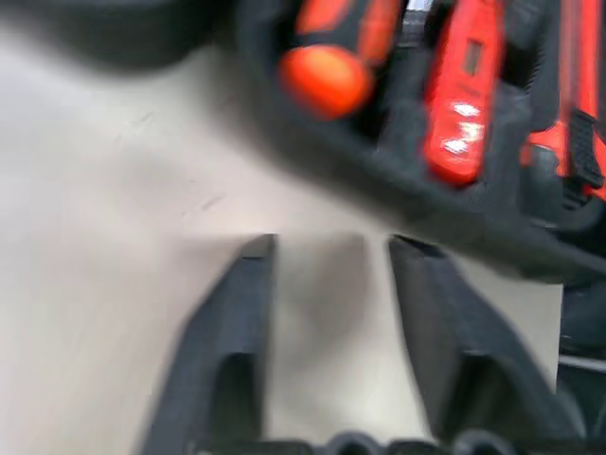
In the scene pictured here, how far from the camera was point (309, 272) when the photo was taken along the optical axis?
0.341 ft

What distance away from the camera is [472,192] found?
105 millimetres

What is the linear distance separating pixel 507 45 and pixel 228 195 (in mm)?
102

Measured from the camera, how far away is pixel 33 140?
0.302 ft

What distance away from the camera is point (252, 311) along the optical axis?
0.077 meters

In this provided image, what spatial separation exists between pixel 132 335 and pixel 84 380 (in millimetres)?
13

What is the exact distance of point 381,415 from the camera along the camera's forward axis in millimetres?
99

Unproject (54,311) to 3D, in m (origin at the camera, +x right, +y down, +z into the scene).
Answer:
(-0.057, 0.019, 0.085)

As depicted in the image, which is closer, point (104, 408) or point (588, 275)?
point (104, 408)

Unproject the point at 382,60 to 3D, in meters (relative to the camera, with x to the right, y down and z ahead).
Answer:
(0.021, -0.045, 0.099)

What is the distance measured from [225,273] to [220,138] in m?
0.040

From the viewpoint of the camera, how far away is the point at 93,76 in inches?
3.94

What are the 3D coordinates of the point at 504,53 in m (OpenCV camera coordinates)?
(0.066, -0.058, 0.121)

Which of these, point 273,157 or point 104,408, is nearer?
point 104,408

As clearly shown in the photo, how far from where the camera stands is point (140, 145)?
9.9 cm

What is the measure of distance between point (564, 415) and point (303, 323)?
2.30 inches

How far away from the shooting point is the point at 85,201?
0.303 ft

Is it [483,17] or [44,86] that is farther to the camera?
[483,17]

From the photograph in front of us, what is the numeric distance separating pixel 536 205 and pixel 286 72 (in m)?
0.080

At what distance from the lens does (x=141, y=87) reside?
0.339ft
